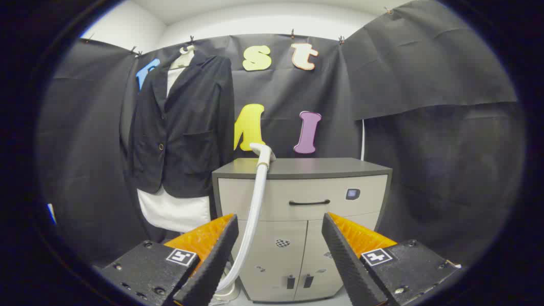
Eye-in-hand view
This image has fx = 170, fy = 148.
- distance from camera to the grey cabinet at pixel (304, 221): 40 centimeters
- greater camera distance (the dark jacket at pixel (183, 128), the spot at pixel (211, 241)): the dark jacket at pixel (183, 128)
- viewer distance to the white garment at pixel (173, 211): 46 centimeters
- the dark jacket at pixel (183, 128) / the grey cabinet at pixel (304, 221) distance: 47 centimeters
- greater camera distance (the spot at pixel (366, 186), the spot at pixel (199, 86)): the spot at pixel (199, 86)
